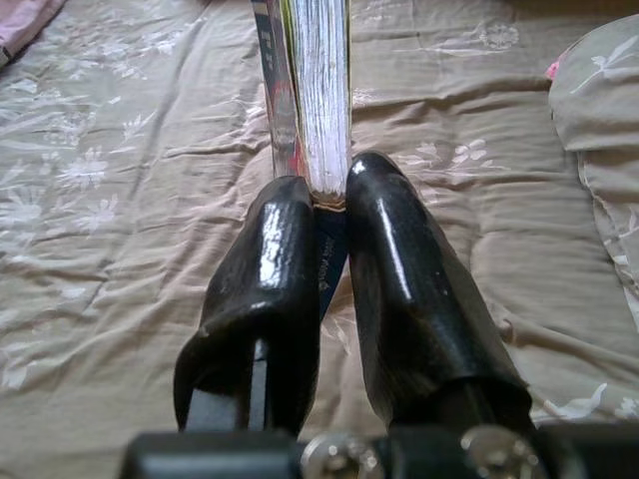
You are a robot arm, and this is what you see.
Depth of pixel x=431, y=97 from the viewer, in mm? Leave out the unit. 576
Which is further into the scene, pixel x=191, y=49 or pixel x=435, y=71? pixel x=191, y=49
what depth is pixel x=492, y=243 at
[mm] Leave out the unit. 430
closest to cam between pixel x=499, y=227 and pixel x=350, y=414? pixel x=350, y=414
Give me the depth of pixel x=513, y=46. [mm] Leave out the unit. 615
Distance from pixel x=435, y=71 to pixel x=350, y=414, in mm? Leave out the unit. 514
